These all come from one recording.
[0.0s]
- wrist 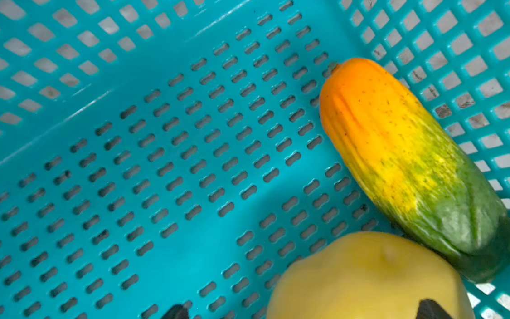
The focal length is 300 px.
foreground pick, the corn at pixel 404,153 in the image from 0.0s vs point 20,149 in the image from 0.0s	corn at pixel 404,153 in the image from 0.0s
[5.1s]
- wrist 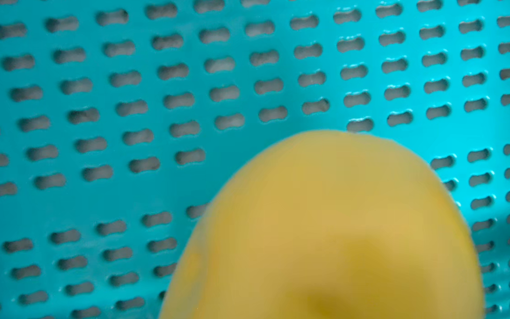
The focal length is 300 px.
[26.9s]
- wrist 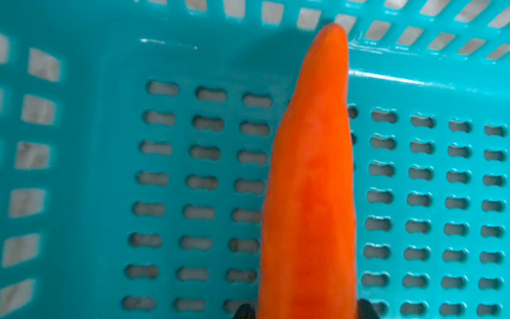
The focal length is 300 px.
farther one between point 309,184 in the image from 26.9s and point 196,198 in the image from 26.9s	point 196,198 in the image from 26.9s
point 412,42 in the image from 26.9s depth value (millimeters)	111
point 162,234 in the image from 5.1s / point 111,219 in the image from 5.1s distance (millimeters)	17
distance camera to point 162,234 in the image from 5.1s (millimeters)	114
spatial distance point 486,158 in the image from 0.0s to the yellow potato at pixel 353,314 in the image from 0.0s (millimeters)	93
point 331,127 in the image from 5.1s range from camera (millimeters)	107
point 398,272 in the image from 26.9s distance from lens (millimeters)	121
